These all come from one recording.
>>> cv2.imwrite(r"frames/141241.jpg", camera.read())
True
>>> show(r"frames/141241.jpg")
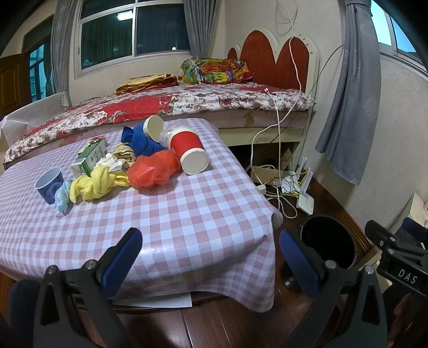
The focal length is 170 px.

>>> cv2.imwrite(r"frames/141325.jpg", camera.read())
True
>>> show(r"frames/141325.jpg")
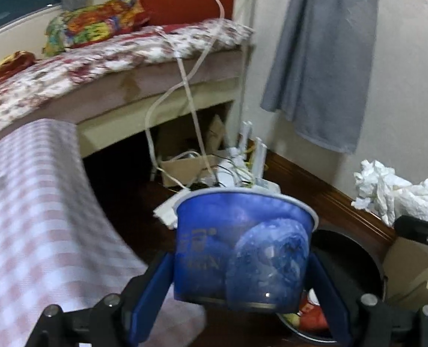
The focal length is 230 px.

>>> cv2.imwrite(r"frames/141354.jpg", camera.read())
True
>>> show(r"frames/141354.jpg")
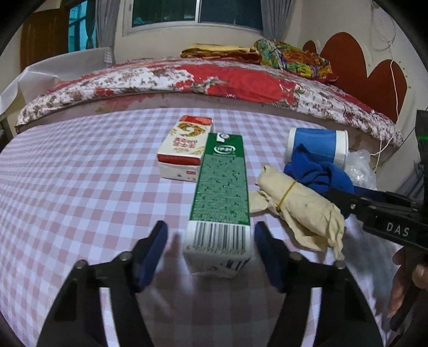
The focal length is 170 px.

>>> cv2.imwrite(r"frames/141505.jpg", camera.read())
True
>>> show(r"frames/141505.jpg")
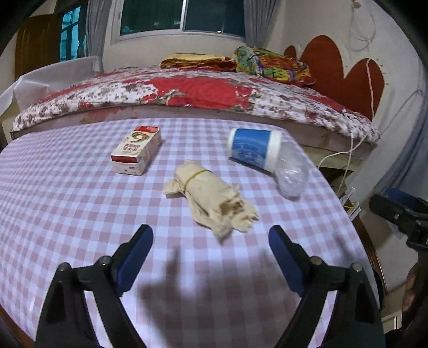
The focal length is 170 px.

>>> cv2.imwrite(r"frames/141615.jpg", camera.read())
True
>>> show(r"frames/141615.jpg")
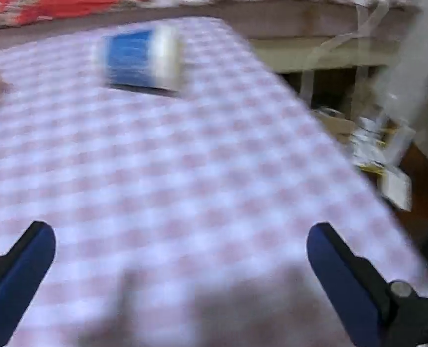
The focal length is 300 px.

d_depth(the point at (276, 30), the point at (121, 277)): 40.8 cm.
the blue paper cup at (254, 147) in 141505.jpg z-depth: 24.8 cm.
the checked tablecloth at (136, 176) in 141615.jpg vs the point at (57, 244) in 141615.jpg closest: The point at (57, 244) in 141615.jpg.
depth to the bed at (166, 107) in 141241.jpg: 59.0 cm.
